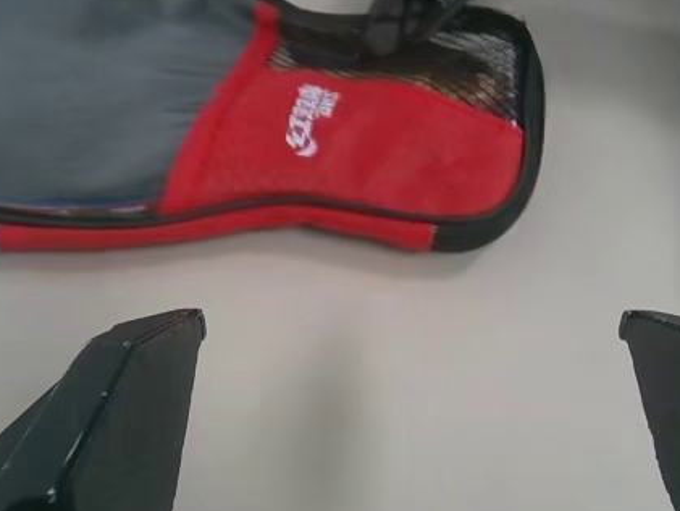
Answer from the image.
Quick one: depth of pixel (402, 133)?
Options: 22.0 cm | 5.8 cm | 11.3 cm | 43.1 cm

22.0 cm

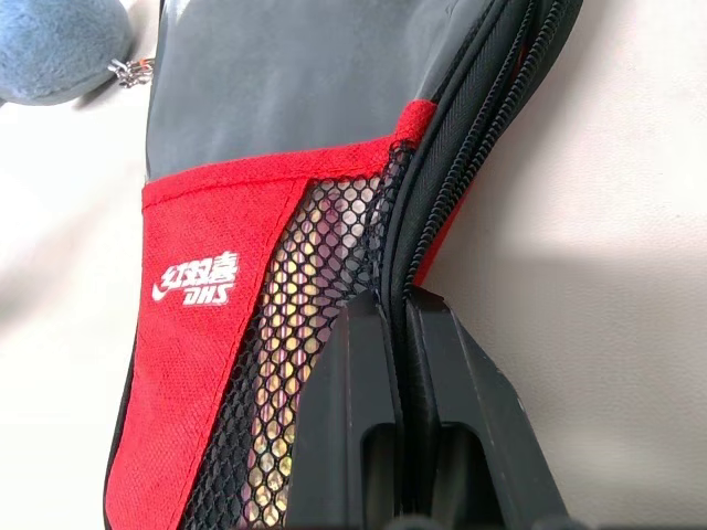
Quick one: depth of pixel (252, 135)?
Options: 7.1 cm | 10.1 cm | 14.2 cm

14.2 cm

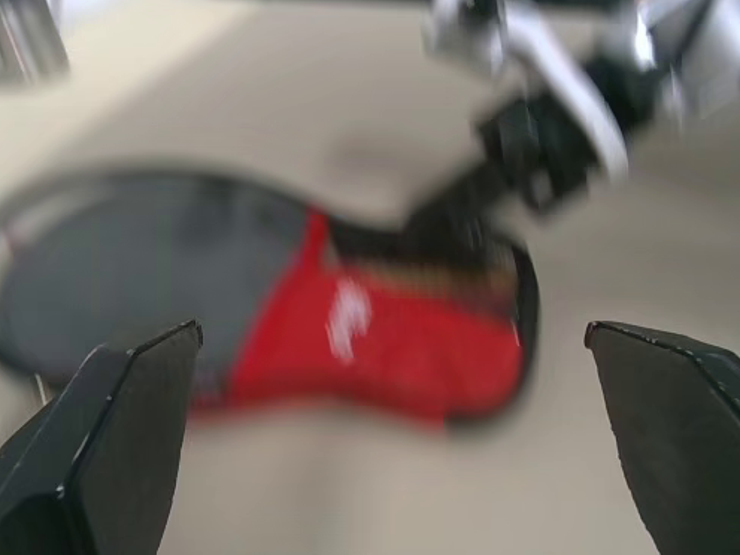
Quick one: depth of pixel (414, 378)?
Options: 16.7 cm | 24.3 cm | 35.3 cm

24.3 cm

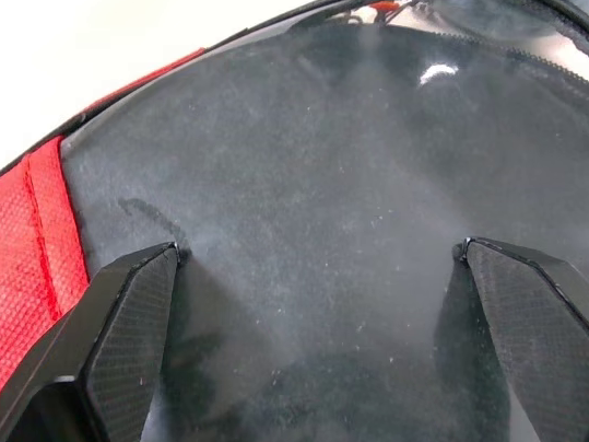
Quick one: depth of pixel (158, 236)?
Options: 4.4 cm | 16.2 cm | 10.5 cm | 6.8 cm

10.5 cm

